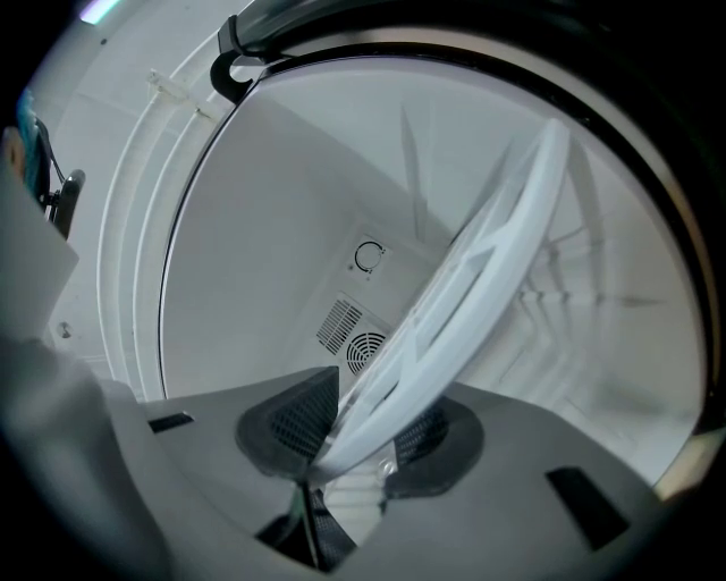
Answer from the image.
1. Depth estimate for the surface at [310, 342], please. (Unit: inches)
11.0 inches
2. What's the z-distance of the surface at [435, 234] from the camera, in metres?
0.151 metres
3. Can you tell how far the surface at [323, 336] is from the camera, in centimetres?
27.0 centimetres
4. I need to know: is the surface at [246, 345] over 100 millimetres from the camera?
Yep
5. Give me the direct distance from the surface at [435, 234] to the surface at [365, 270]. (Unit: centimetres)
11.9 centimetres
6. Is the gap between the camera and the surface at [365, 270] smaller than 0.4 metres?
Yep
